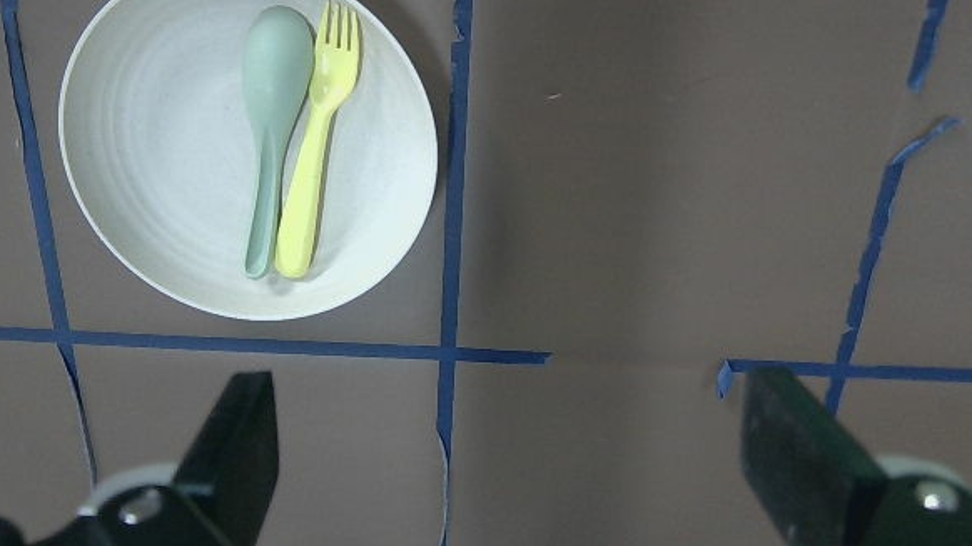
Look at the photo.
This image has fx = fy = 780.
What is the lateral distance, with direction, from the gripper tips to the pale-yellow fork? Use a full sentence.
The left/right displacement of the pale-yellow fork relative to the tool tip is 91mm left.
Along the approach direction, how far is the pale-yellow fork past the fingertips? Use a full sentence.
The forward distance from the fingertips along the gripper's axis to the pale-yellow fork is 265mm.
